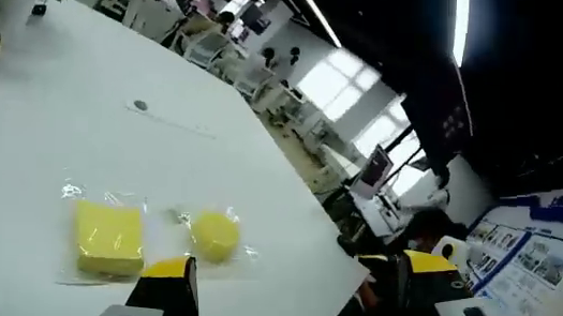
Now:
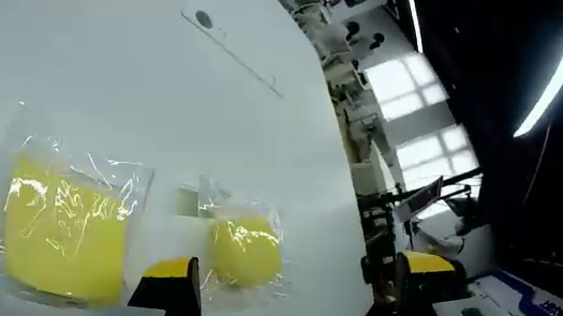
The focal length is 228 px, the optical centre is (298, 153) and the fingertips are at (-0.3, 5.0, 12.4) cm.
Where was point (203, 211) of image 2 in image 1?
[183, 218]
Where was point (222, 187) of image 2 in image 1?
[193, 205]
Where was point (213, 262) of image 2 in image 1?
[196, 250]
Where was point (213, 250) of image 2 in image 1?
[194, 241]
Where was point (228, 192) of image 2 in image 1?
[197, 206]
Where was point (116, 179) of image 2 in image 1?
[129, 206]
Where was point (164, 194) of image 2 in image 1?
[156, 214]
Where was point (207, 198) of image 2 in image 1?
[183, 212]
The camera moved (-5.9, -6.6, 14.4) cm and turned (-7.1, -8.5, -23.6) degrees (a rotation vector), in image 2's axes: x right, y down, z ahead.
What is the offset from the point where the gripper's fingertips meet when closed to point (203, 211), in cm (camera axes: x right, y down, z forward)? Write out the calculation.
Same point in image 1: (183, 218)
Lens distortion: large, but it mostly cancels out here
Without the rotation = (183, 218) rotated by (7.1, 8.5, 23.6) degrees = (214, 145)
Parallax in y = 145 - 211 = -66 px
Pixels from centre = 145 - 153 = -8 px
Depth = (focal length * move down - pixels from centre * move ahead) / parallax = (228 * (-6.6) - (-8) * 14.4) / (-66) = (-1504.8 - (-115.2)) / (-66) = -1389.6 / (-66) = 21.1 cm
Right of the camera ~ -9.6 cm
Down from the camera ~ 5.9 cm
From the fingertips = (right, down, depth) - fingertips = (-9.6, 5.9, 21.1) - (-0.3, 5.0, 12.4) = (-9.3, 0.9, 8.7) cm
Between the fingers? no
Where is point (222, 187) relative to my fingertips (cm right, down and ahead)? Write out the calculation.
Same point in image 1: (193, 205)
Lens distortion: large, but it mostly cancels out here
Without the rotation = (193, 205) rotated by (7.1, 8.5, 23.6) degrees = (226, 138)
Parallax in y = 138 - 187 = -49 px
Pixels from centre = 138 - 153 = -15 px
Depth = (focal length * move down - pixels from centre * move ahead) / parallax = (228 * (-6.6) - (-15) * 14.4) / (-49) = (-1504.8 - (-216)) / (-49) = -1288.8 / (-49) = 26.3 cm
Right of the camera ~ -9.2 cm
Down from the camera ~ 4.2 cm
From the fingertips = (right, down, depth) - fingertips = (-9.2, 4.2, 26.3) - (-0.3, 5.0, 12.4) = (-8.9, -0.8, 13.9) cm
Between the fingers? no
